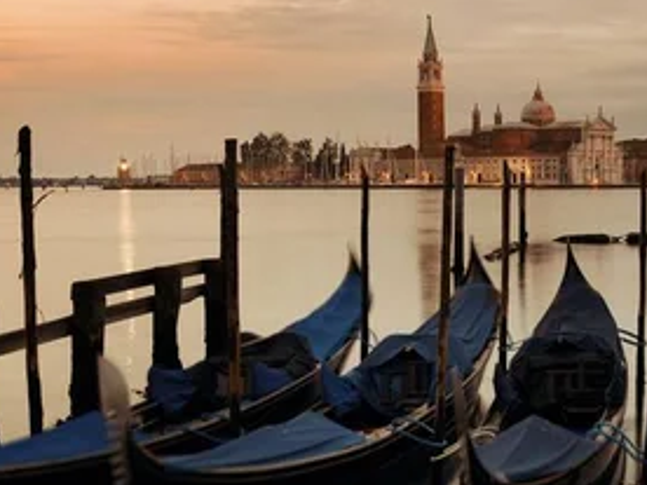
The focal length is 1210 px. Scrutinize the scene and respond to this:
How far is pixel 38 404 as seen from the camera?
838cm

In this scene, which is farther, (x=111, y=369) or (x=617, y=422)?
(x=617, y=422)

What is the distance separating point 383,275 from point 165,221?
38.5 m

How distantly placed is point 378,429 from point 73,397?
7.52ft

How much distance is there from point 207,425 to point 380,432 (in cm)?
116

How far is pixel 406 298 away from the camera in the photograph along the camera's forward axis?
74.0 ft

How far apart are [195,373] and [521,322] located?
10250 millimetres

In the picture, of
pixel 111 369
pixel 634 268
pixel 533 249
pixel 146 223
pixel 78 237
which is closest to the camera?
pixel 111 369

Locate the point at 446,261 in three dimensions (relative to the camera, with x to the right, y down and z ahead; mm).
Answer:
(883, 134, 8641)

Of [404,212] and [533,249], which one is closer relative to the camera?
[533,249]

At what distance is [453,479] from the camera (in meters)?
8.21

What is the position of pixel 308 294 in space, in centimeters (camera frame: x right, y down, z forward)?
(-30, 106, 2476)

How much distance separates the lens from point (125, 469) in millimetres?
5617

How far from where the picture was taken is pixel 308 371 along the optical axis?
9772mm

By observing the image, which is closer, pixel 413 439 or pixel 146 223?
pixel 413 439

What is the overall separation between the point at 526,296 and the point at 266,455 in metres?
15.8

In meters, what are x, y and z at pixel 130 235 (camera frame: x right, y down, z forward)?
(-7.88, -0.25, 50.95)

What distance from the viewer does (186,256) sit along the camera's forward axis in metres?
37.9

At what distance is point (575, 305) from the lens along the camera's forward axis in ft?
33.0

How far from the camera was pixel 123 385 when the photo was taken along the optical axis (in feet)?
17.7

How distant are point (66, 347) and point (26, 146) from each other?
7.83 metres

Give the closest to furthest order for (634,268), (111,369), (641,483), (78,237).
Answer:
1. (111,369)
2. (641,483)
3. (634,268)
4. (78,237)

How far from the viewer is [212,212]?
253 feet
